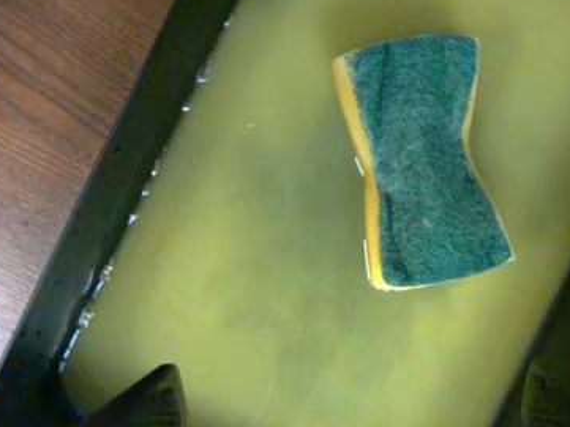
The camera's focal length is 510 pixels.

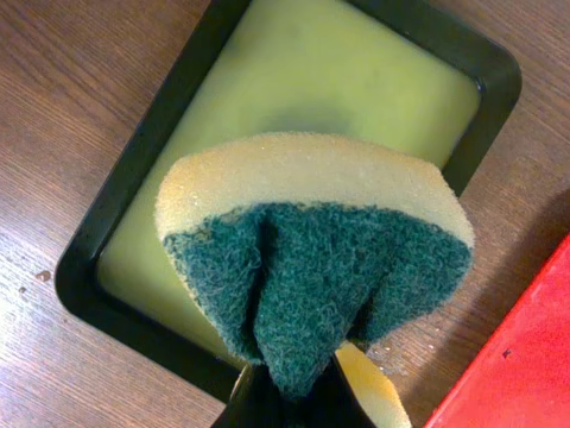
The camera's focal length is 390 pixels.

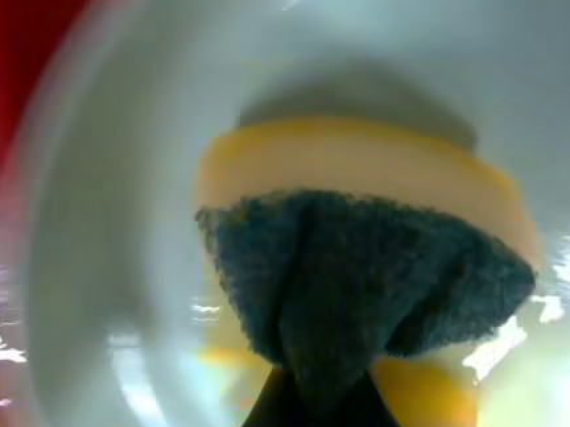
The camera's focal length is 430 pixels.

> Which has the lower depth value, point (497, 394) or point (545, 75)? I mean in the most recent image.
point (545, 75)
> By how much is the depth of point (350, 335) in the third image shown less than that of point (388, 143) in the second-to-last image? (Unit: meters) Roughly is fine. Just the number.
0.19
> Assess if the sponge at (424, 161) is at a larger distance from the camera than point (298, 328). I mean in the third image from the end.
nope
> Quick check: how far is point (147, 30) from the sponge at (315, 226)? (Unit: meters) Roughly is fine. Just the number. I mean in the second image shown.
0.27
